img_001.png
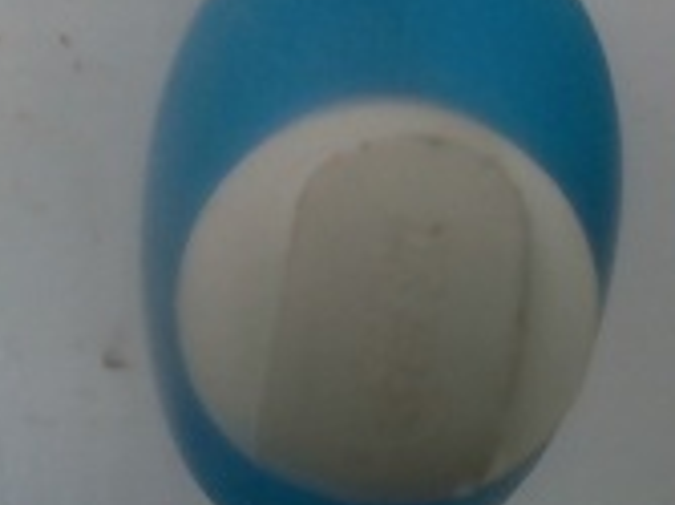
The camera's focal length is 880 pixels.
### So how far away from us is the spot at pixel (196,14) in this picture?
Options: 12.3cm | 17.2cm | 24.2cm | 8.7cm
24.2cm

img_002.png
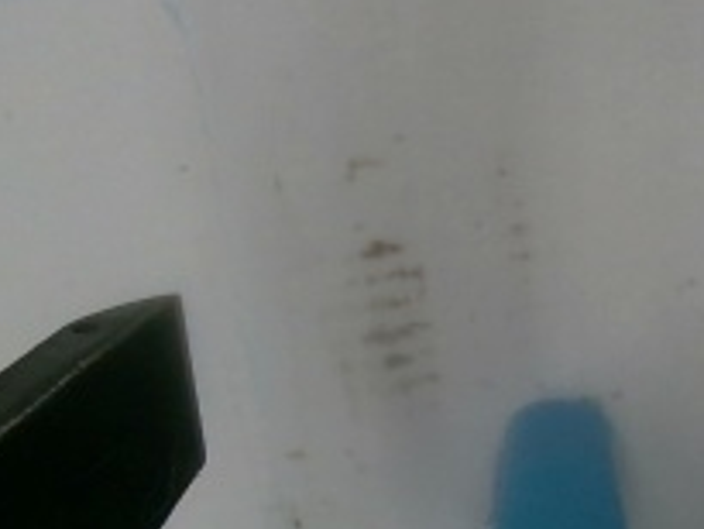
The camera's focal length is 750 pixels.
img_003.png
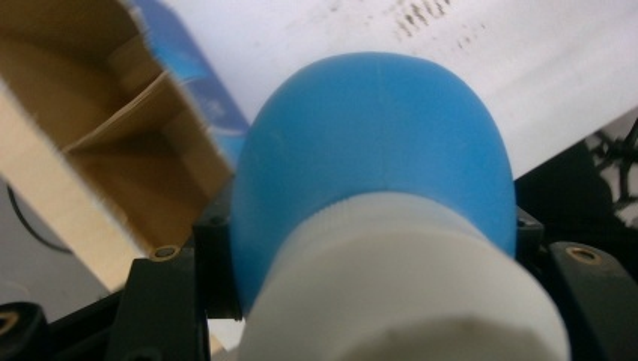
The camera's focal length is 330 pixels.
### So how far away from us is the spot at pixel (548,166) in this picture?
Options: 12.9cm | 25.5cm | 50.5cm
50.5cm

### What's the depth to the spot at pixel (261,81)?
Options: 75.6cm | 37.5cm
37.5cm

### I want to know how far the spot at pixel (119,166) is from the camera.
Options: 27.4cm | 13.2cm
27.4cm

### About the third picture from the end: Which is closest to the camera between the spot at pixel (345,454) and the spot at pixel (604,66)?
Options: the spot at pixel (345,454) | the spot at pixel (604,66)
the spot at pixel (345,454)

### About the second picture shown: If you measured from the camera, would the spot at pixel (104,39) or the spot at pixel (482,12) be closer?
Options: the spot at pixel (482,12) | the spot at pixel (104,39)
the spot at pixel (482,12)

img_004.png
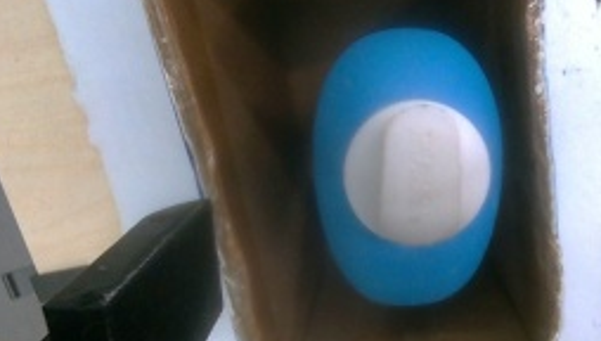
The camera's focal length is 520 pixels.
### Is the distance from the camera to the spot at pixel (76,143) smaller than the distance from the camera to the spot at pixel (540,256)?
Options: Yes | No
No

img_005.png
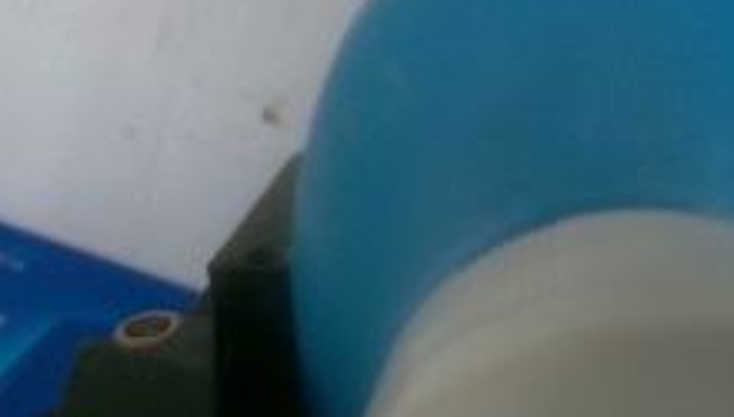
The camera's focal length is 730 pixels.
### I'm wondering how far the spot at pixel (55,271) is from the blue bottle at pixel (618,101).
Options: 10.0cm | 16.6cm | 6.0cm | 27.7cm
27.7cm

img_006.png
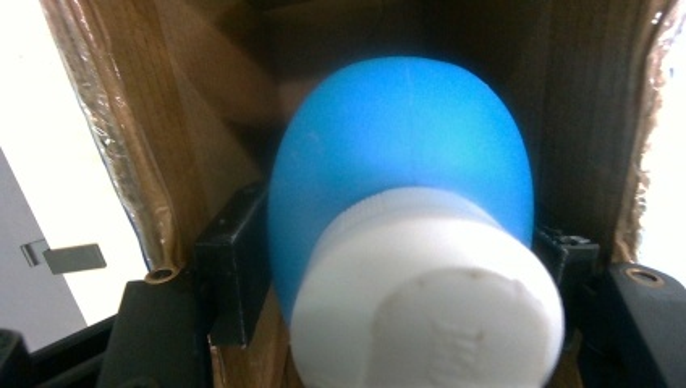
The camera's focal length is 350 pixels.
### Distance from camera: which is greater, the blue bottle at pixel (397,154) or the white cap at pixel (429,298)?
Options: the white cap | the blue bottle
the blue bottle

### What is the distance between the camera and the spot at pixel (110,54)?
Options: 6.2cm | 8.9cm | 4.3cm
6.2cm

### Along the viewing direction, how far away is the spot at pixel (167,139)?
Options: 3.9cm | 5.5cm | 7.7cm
7.7cm

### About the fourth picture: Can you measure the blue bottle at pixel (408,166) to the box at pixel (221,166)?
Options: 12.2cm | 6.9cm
6.9cm

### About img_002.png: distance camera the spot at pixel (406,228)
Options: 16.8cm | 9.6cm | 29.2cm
29.2cm

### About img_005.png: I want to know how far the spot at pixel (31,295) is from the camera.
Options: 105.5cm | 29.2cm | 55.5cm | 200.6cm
29.2cm

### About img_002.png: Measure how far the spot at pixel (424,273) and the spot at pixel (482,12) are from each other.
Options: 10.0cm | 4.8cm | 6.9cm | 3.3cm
10.0cm

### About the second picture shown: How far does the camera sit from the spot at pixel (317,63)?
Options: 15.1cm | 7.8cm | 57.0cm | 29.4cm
29.4cm

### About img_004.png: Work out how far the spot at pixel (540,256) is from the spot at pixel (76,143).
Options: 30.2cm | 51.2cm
30.2cm

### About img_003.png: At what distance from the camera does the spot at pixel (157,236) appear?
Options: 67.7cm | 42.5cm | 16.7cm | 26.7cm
26.7cm

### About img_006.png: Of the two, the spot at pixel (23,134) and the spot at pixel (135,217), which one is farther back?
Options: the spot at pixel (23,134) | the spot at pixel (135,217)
the spot at pixel (23,134)

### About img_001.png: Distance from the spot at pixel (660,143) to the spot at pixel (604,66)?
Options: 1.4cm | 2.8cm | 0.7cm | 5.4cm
2.8cm

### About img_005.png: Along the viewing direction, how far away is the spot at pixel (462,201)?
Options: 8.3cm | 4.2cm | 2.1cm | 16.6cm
8.3cm

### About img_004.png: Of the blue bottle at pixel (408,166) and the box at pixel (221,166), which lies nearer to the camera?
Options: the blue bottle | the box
the blue bottle

